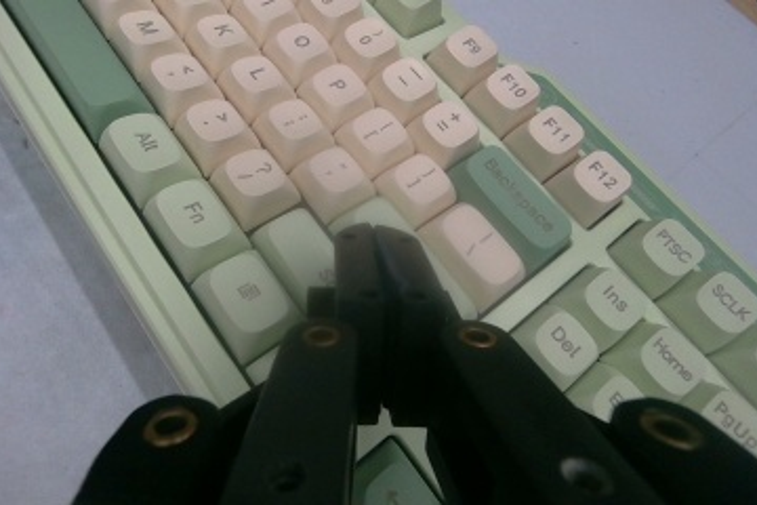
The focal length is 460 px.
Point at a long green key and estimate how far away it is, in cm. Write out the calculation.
Position in the image: (93, 78)
Endpoints: (51, 74), (104, 39)
Span in pixels = sqrt((104 - 51)**2 + (74 - 39)**2) = 64 px
Physical span ~ 1.7 cm
Distance = focal length * physical span / span in pixels = 460 * 1.7 / 64 = 12.2 cm
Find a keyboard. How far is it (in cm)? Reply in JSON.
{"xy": [249, 125], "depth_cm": 12.8}
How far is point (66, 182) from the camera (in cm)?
11.4
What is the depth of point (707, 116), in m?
0.228
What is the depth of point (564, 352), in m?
0.110
